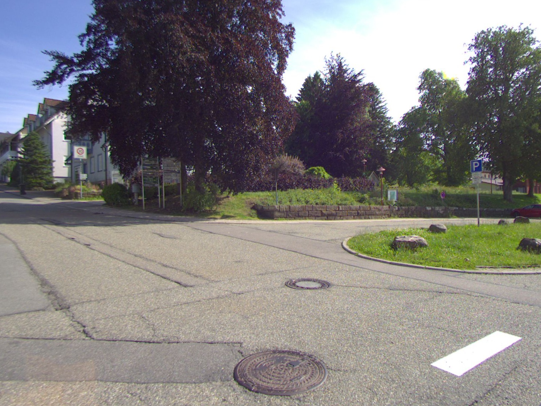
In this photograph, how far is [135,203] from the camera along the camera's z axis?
2040 centimetres

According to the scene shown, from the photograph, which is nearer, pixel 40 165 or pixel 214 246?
pixel 214 246

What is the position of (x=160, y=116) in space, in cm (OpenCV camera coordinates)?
(-505, -385, 1702)

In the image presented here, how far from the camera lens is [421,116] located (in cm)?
6993

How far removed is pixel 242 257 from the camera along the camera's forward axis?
8.52 metres

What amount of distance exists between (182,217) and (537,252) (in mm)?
13945

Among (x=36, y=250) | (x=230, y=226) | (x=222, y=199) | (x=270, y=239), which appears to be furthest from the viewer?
(x=222, y=199)

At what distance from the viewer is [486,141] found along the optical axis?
39.7 m

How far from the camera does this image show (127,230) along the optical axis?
41.2 ft

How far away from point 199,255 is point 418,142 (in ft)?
217

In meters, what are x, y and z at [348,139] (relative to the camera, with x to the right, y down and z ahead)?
(14.08, -11.04, 66.11)

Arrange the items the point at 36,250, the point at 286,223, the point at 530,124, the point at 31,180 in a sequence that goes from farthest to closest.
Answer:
the point at 31,180 → the point at 530,124 → the point at 286,223 → the point at 36,250

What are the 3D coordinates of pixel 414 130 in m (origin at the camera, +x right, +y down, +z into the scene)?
(28.04, -13.62, 70.99)

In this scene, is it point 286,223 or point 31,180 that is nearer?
point 286,223

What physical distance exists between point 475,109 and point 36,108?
52.6 m

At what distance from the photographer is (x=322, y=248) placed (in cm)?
1024

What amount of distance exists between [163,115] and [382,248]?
11.9 m

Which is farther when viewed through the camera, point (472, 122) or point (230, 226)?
point (472, 122)

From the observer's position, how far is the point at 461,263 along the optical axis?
8359 millimetres

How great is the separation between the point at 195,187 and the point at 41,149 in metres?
29.7

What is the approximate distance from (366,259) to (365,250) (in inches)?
38.0

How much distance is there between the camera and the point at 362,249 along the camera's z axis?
9.91 metres

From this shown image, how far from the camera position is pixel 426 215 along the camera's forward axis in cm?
3067
